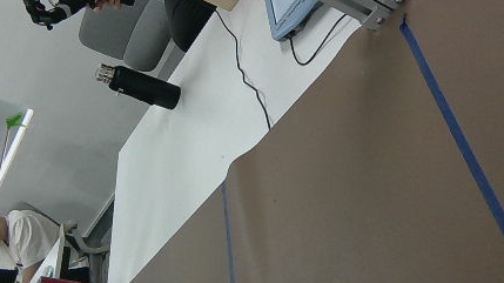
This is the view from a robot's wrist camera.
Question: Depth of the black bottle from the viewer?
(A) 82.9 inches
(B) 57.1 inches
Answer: (B)

